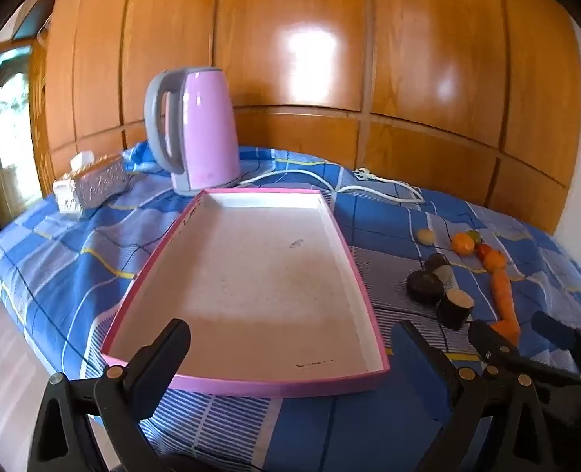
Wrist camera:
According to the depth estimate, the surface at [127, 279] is 8.4 inches from the camera.
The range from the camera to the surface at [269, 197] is 14.3 inches.
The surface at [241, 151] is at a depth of 22.5 inches.
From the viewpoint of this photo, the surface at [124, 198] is 17.3 inches away.
